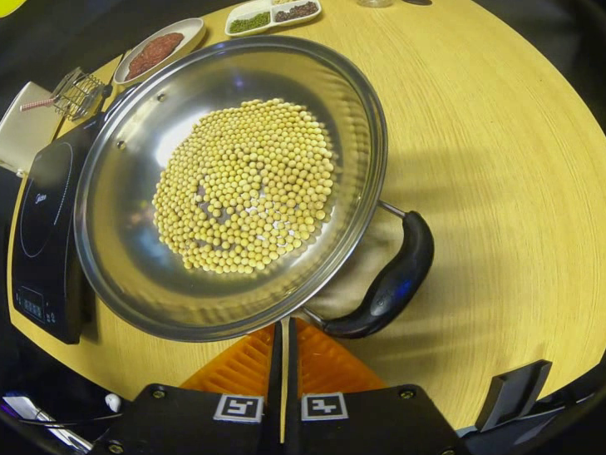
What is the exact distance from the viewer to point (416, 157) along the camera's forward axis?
20.4 centimetres

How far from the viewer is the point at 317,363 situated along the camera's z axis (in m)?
0.100

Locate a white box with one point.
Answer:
(22, 130)

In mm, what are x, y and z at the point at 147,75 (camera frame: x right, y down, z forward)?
(-242, -270, 303)

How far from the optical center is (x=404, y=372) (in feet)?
0.532

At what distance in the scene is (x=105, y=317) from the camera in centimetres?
23.8

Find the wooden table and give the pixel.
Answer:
(516, 181)

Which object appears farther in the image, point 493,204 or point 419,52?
point 419,52

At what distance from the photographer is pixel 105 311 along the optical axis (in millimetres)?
240

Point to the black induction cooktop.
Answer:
(46, 231)

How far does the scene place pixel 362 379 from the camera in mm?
85

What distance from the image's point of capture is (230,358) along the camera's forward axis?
0.100 metres

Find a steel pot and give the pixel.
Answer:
(150, 239)

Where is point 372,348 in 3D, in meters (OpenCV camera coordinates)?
(0.052, 0.101, 0.173)

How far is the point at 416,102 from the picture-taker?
0.711ft

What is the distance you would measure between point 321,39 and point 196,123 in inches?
8.52

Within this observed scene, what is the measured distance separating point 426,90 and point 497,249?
0.185m

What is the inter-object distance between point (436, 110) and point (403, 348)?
0.770ft

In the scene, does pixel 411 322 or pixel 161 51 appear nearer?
pixel 411 322

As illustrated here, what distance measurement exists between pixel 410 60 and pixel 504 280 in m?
0.273

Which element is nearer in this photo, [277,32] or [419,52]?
[419,52]
